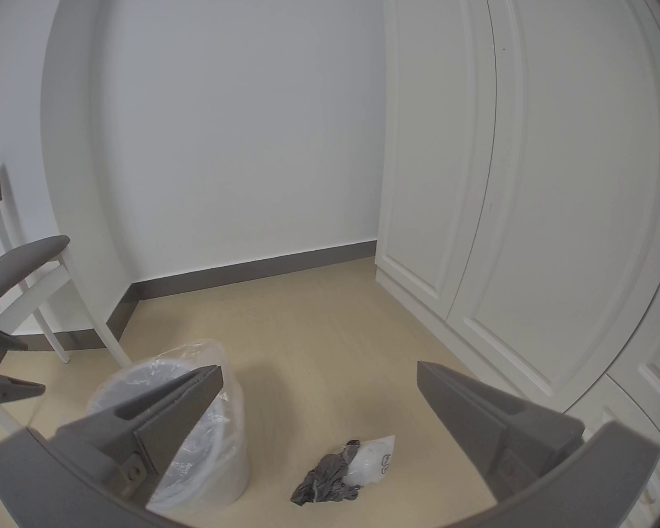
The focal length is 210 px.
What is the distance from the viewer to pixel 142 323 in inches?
24.45

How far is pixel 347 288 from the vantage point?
898mm

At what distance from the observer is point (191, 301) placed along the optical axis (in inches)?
30.20

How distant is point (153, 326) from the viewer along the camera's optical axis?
0.62 metres

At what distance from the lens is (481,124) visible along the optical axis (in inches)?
14.12

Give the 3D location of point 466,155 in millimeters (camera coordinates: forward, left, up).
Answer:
(421, -327, 254)

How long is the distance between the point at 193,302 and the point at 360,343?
679 millimetres

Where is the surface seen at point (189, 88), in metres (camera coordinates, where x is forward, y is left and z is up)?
(0.501, 0.476, 0.609)

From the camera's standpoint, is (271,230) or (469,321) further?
(271,230)

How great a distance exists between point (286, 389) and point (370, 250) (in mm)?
825

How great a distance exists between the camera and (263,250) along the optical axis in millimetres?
896

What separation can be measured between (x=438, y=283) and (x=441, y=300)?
52mm

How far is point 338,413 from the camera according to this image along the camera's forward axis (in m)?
0.43

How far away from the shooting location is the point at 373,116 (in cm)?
81.2

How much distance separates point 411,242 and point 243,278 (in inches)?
28.05

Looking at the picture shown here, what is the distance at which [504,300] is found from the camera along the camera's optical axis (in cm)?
40.3

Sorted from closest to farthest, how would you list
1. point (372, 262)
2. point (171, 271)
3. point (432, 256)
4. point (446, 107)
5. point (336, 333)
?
point (446, 107) < point (432, 256) < point (336, 333) < point (171, 271) < point (372, 262)

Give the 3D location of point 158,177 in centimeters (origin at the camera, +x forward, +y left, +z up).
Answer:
(59.3, 61.9, 31.4)

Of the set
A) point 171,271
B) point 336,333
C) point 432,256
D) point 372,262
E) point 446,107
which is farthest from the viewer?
point 372,262

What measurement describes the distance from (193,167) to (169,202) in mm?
162

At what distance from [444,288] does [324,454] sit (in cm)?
52.0

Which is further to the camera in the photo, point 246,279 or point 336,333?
point 246,279

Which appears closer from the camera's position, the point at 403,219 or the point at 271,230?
the point at 403,219
